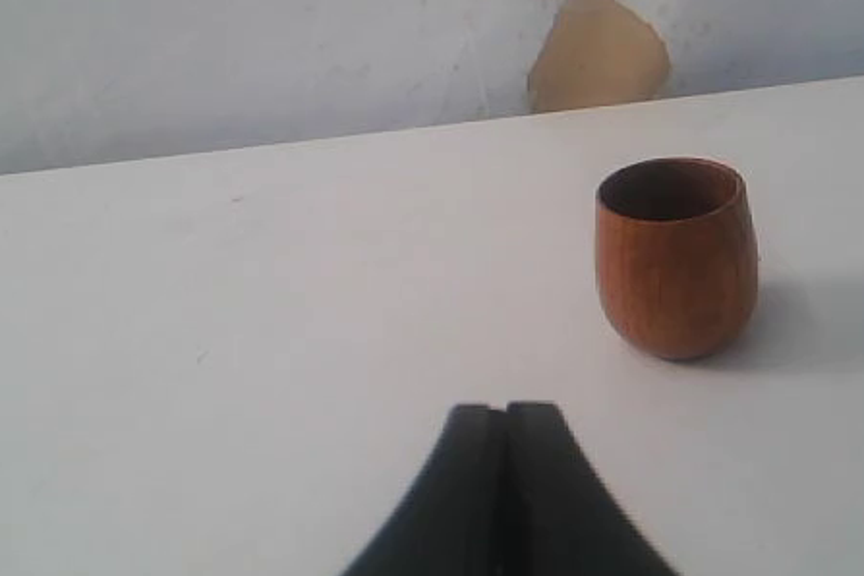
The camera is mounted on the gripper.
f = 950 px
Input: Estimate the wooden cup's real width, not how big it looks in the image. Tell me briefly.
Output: Approximately 7.1 cm.
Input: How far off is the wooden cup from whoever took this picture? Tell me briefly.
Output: Close to 40.4 cm.
